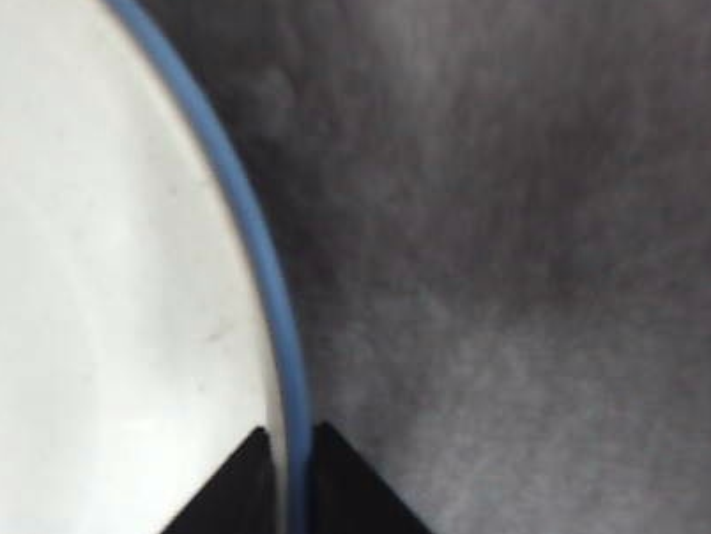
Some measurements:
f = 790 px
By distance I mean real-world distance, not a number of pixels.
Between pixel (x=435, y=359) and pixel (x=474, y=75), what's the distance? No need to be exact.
2 inches.
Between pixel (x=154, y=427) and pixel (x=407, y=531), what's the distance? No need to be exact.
3 inches.
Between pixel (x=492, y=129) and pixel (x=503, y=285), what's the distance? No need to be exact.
1 inch.
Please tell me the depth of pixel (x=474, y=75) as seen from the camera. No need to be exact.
6 inches.
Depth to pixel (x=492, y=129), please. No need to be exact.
6 inches.
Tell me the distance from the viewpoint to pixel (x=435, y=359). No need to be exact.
6 inches.
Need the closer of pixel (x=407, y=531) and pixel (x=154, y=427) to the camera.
Pixel (x=407, y=531).
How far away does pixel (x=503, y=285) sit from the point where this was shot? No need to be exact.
6 inches.
